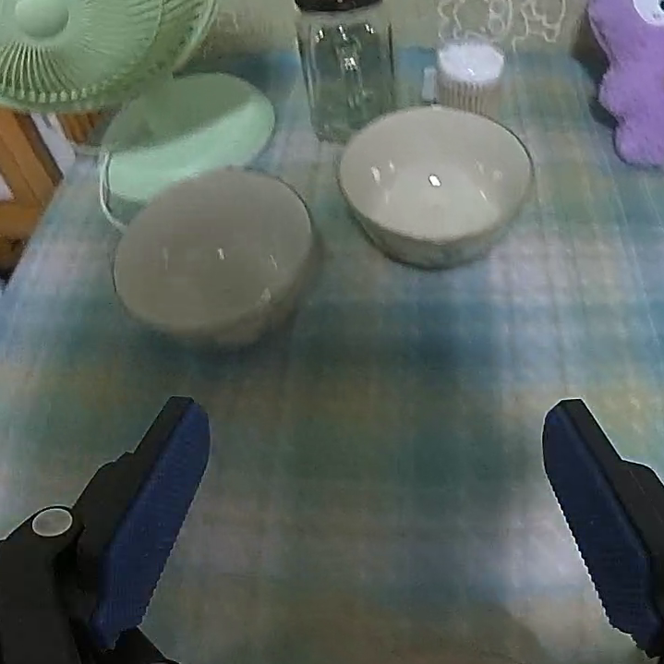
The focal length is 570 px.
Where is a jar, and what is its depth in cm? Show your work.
Pixel: (344, 57)
Endpoints: (299, 57), (392, 47)
Apparent span = sqrt((392 - 299)^2 + (57 - 47)^2) = 94 px
Real span ≈ 7.3 cm
Distance = focal length * real span / apparent span = 570 * 7.3 / 94 = 44.3 cm
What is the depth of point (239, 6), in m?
0.529
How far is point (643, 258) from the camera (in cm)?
39.1
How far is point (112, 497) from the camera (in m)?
0.082
